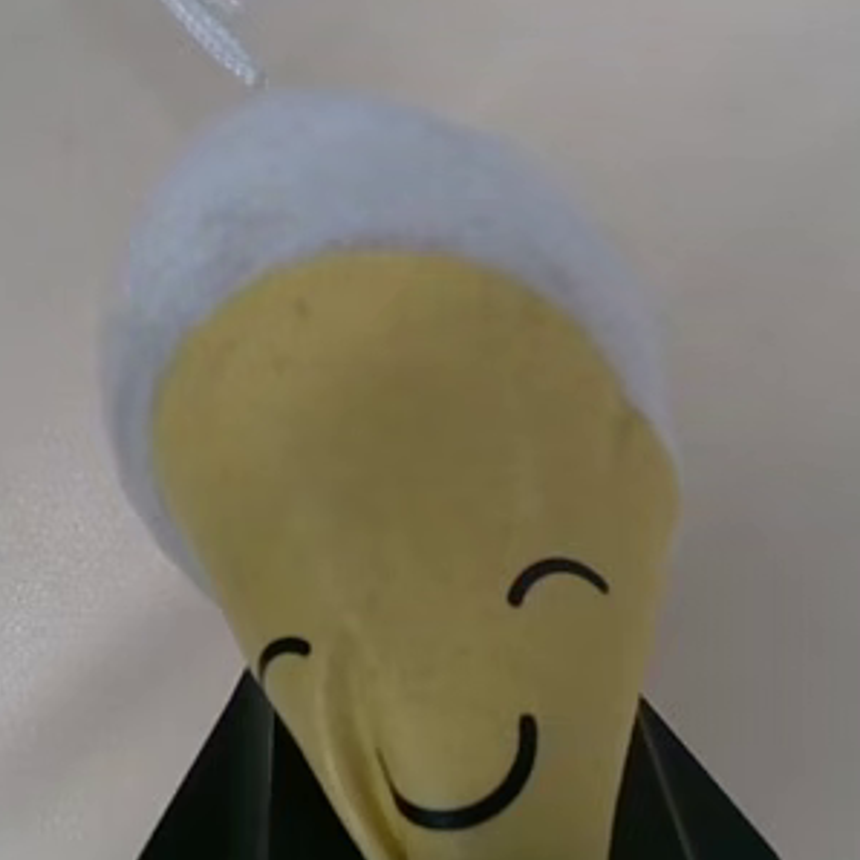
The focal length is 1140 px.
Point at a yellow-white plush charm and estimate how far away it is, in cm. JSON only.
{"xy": [388, 414], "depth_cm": 6.5}
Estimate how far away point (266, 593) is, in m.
0.065
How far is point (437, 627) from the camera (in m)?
0.061
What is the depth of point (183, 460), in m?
0.070
